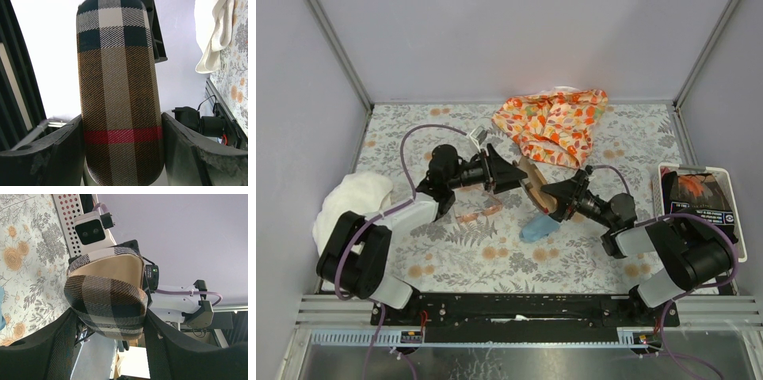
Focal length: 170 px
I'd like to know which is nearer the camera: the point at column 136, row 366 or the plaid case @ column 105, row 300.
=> plaid case @ column 105, row 300
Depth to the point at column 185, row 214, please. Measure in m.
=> 0.658
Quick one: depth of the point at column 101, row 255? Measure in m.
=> 0.115
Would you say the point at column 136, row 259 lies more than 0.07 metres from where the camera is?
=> Yes
